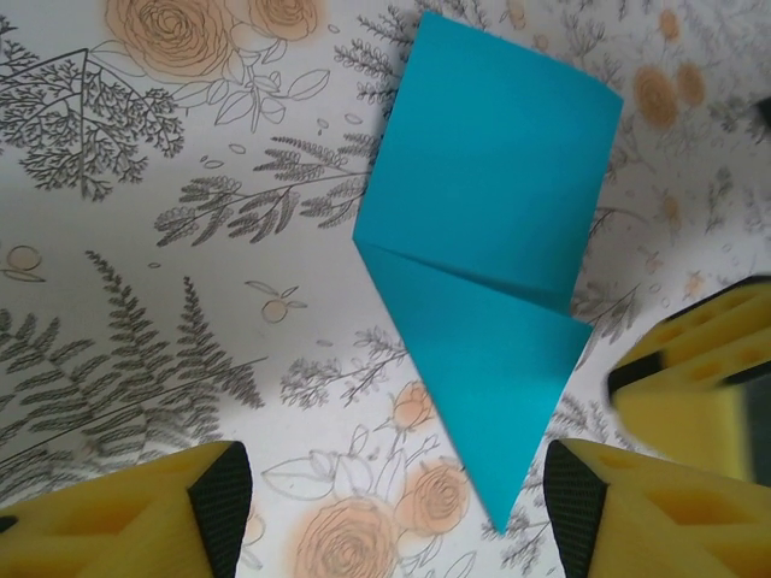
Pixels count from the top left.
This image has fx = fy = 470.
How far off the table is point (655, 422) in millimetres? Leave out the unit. 70
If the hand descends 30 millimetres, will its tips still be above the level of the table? yes
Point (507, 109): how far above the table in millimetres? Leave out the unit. 16
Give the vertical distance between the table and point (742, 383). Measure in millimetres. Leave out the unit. 96
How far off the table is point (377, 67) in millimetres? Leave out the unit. 0
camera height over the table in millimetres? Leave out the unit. 165
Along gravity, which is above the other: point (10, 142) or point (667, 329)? point (667, 329)
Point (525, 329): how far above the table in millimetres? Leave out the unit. 20
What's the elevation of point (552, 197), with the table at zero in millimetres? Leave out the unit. 16
